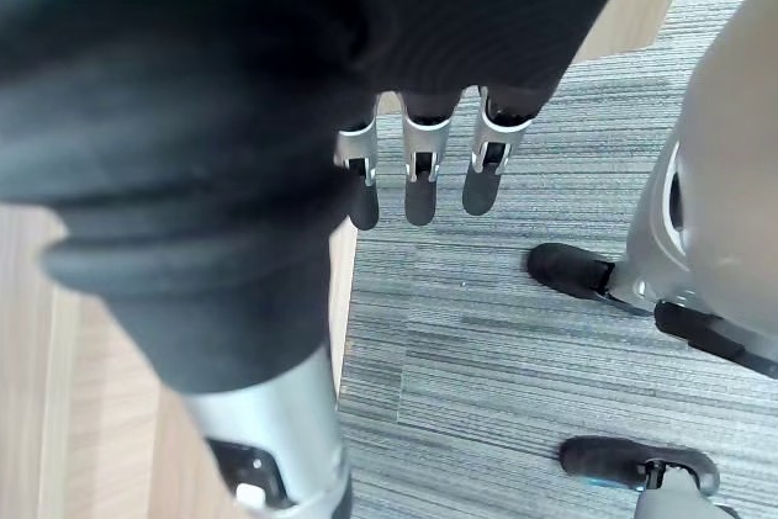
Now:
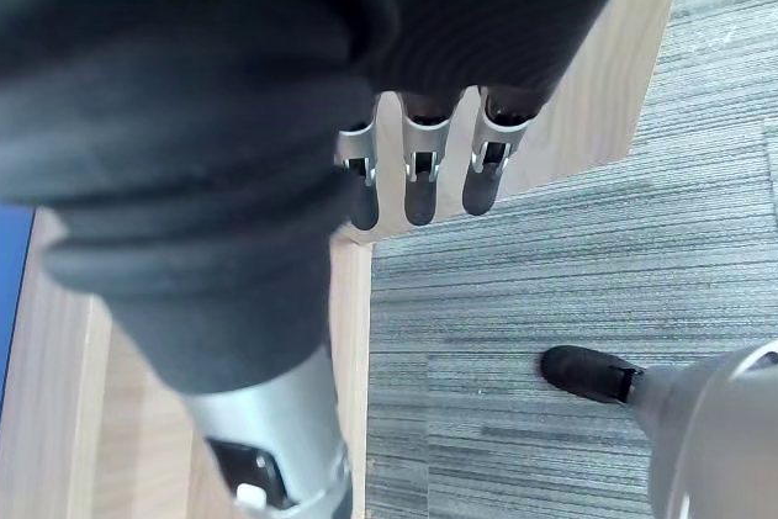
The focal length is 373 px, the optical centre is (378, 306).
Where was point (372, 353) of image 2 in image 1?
[361, 240]
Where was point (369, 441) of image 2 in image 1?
[350, 325]
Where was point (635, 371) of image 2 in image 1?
[616, 266]
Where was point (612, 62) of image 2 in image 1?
out of view
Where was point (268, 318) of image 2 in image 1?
on the gripper
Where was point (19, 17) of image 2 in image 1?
on the gripper
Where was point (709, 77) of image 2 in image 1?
out of view
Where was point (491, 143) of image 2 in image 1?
on the gripper
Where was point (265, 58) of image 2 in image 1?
on the gripper
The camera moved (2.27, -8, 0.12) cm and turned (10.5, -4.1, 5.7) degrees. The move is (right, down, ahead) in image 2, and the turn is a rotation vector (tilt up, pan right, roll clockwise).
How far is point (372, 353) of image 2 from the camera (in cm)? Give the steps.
Match in image 1: (361, 240)
Lens distortion: small
Corrected for the turn = (361, 240) rotated by (-10.5, 4.1, -5.7) degrees = (385, 310)
Parallax in y = 310 - 353 = -43 px
Pixels from centre = 310 - 306 = 4 px
Depth = (focal length · move down - pixels from centre · move ahead) / parallax = (373 · (-8) - 4 · 0.12) / (-43) = (-2984 - 0.48) / (-43) = -2984.48 / (-43) = 69.4 cm
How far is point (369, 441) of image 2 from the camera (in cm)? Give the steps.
Match in image 1: (350, 325)
Lens distortion: small
Corrected for the turn = (350, 325) rotated by (-10.5, 4.1, -5.7) degrees = (382, 396)
Parallax in y = 396 - 441 = -45 px
Pixels from centre = 396 - 306 = 90 px
Depth = (focal length · move down - pixels from centre · move ahead) / parallax = (373 · (-8) - 90 · 0.12) / (-45) = (-2984 - 10.8) / (-45) = -2994.8 / (-45) = 66.6 cm
